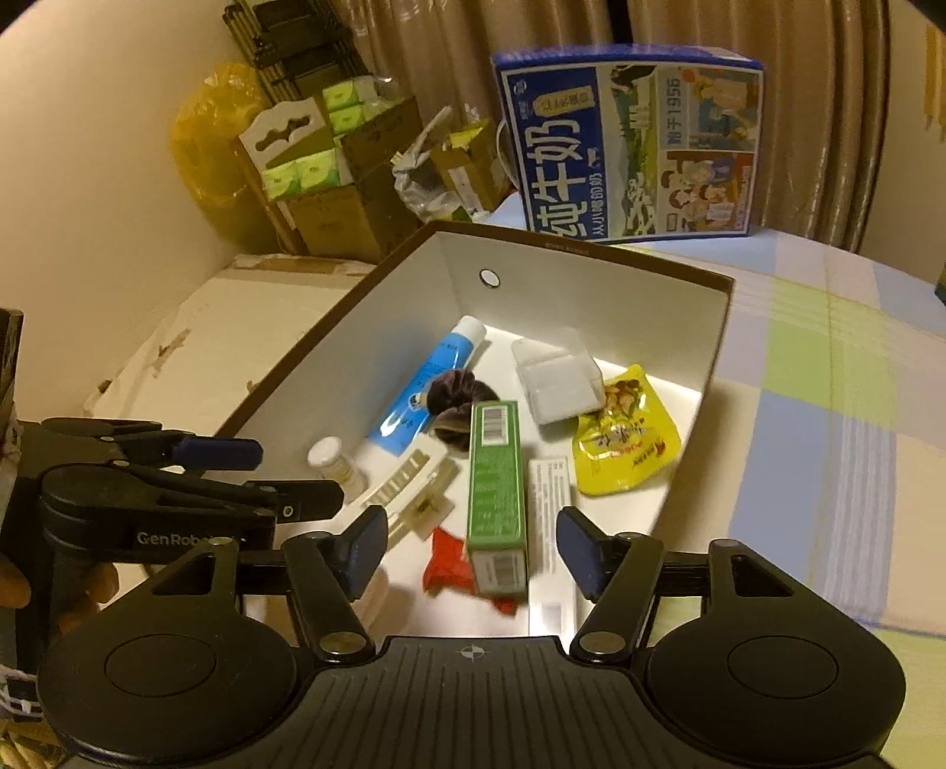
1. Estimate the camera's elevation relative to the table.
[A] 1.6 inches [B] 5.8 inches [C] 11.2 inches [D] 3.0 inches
[C]
